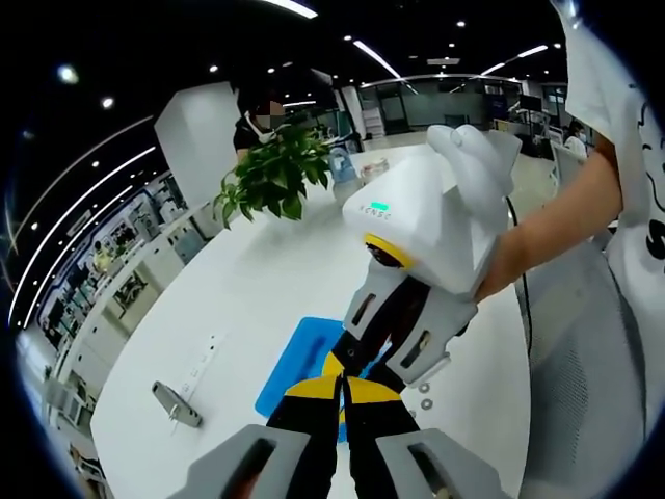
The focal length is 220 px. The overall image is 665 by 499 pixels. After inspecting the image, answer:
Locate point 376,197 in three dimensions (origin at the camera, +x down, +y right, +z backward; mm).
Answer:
(-32, 14, -92)

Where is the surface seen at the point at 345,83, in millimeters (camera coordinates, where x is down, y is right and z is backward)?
(-4792, 18, -4155)

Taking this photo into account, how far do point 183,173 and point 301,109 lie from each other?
346.8 centimetres

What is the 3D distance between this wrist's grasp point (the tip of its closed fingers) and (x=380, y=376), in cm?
2.8

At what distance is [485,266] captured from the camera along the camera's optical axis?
95mm

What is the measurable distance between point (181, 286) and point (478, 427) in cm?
95.6

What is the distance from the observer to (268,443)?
4.8cm

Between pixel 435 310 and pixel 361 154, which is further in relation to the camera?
pixel 361 154

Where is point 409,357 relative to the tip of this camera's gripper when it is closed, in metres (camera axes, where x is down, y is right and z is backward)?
(-0.005, 0.036, -0.007)

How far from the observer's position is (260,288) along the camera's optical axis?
20.51 inches

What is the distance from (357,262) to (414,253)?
16.19 inches

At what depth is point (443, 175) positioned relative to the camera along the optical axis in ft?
0.26

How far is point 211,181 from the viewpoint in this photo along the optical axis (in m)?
2.29

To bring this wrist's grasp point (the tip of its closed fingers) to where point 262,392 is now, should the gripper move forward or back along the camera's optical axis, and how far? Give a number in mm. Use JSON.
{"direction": "forward", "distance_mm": 130}

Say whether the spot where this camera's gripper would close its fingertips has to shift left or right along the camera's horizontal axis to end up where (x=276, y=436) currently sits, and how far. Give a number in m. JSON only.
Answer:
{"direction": "left", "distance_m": 0.024}

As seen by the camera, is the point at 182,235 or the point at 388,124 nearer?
the point at 182,235

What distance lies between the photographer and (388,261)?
104mm

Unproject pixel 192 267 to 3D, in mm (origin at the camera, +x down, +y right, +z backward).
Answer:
(-8, -649, -775)

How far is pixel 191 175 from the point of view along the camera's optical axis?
7.454 feet

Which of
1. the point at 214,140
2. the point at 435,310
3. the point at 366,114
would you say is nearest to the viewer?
the point at 435,310

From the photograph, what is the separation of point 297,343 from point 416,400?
0.19 metres

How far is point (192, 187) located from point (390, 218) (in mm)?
3386

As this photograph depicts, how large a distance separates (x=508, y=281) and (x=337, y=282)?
13.95 inches

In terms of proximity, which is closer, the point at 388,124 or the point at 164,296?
the point at 164,296

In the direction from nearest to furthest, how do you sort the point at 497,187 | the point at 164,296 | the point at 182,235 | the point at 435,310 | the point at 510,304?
the point at 497,187 < the point at 435,310 < the point at 510,304 < the point at 164,296 < the point at 182,235

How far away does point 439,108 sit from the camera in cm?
409.0

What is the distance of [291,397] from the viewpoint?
7.8 centimetres
